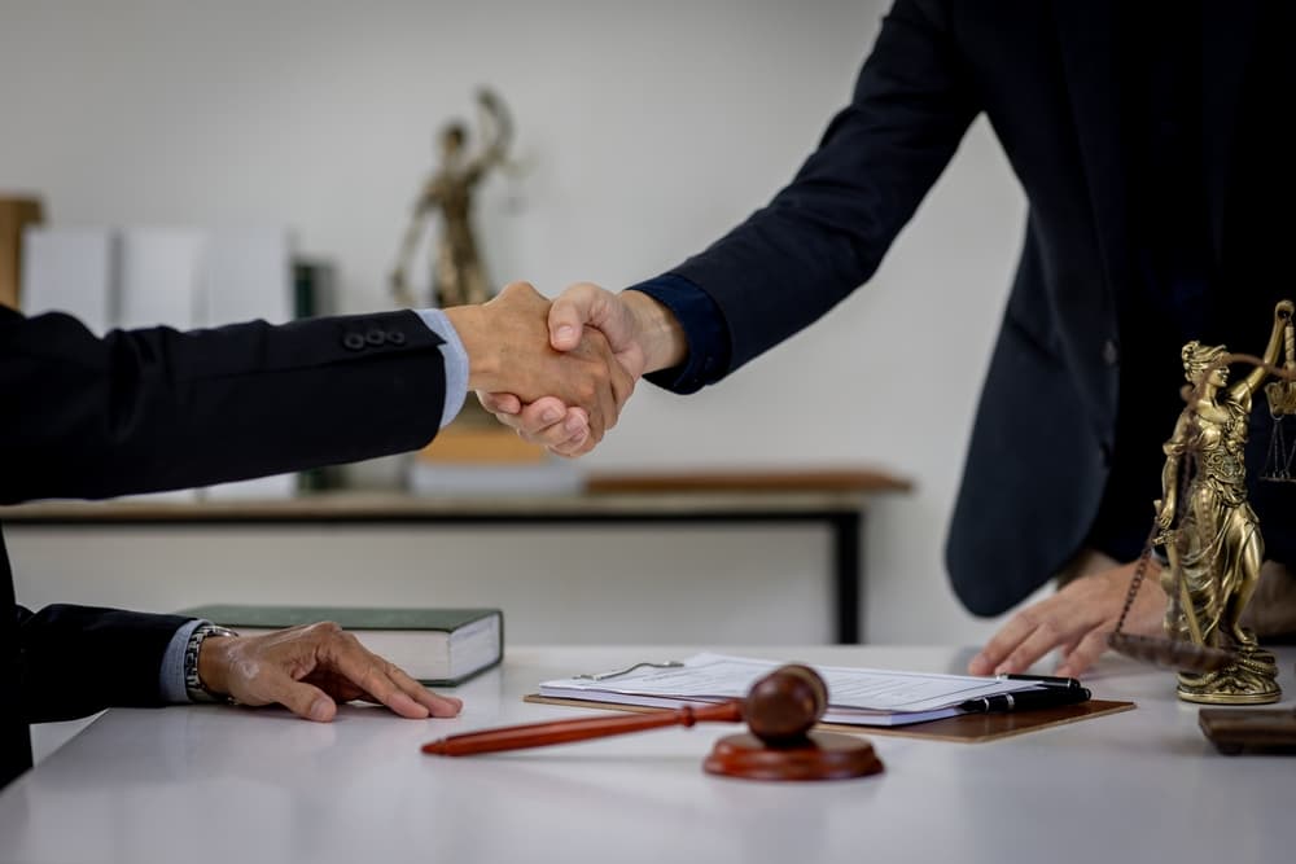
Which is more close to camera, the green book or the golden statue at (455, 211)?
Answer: The green book
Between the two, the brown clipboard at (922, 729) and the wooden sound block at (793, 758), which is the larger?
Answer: The brown clipboard
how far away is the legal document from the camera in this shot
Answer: About 1.34 meters
